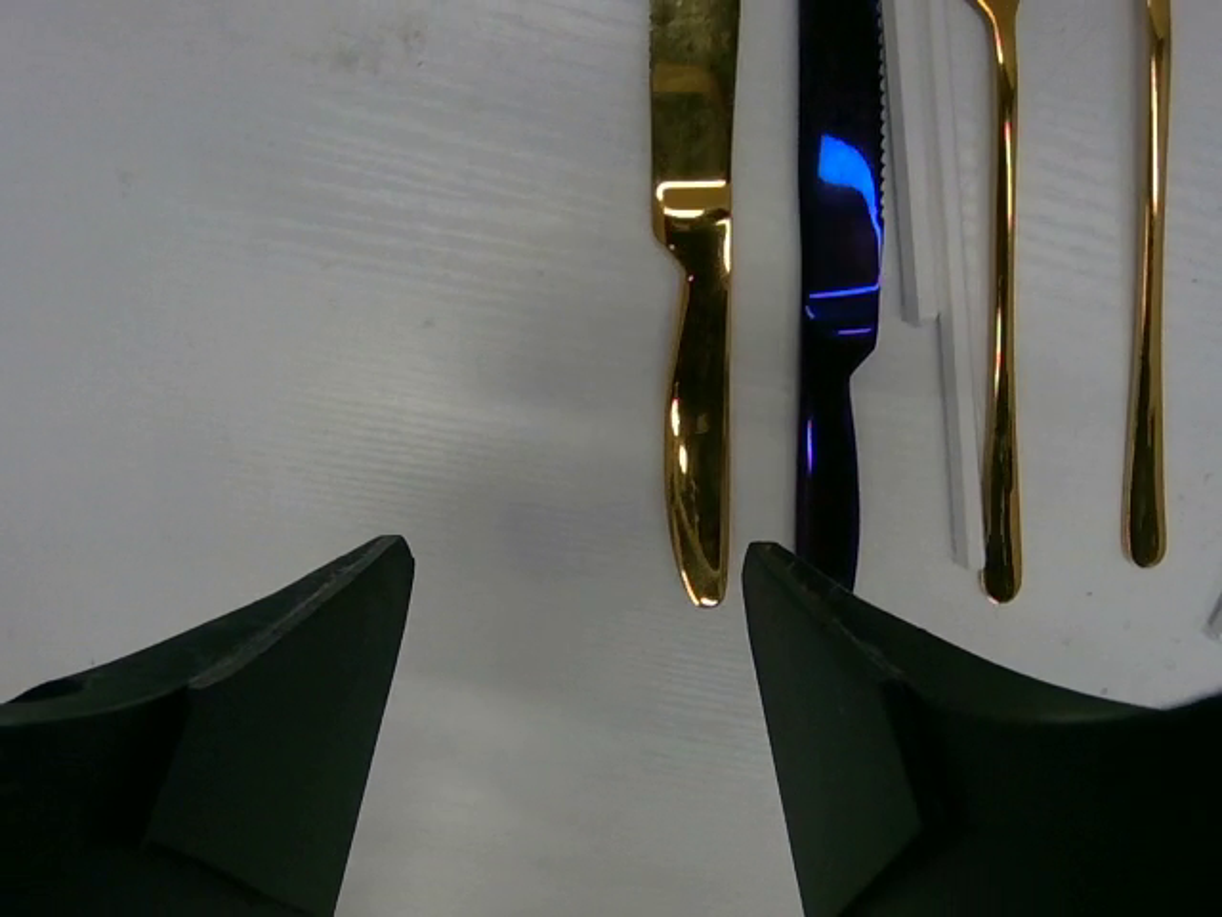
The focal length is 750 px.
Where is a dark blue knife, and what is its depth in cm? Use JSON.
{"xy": [833, 291], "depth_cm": 18.1}
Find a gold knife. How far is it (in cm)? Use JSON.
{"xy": [694, 33], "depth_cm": 15.9}
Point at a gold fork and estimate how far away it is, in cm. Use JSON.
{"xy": [1003, 526], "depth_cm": 20.7}
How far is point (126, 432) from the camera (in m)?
0.198
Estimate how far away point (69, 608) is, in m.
0.221
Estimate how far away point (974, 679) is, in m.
0.078
